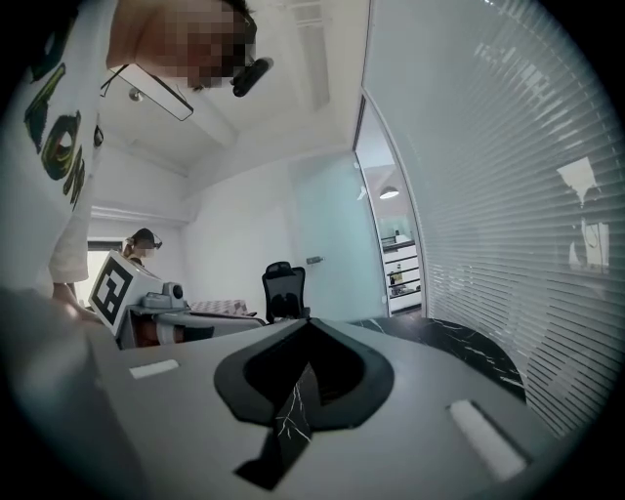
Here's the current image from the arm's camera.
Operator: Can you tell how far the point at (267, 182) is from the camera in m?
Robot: ~1.96 m
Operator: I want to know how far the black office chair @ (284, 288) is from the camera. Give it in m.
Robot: ~1.60 m
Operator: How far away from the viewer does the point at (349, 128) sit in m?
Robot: ~1.53 m
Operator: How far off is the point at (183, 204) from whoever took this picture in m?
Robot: ~2.25 m
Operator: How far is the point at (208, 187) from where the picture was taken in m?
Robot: ~2.16 m
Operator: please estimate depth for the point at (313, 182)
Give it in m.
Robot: ~1.84 m
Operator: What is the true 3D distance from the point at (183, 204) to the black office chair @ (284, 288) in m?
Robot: ~2.62 m
